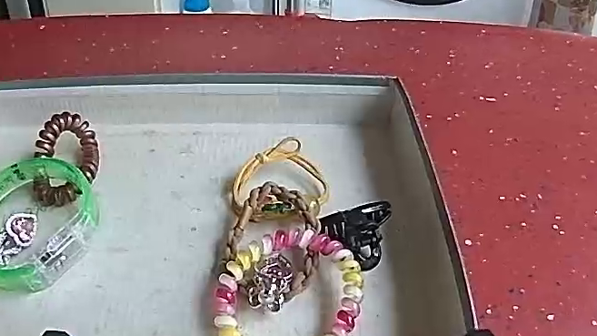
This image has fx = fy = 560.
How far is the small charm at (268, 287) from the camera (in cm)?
25.2
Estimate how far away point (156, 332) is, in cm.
23.6
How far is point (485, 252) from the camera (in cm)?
27.3
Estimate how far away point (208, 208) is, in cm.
29.3
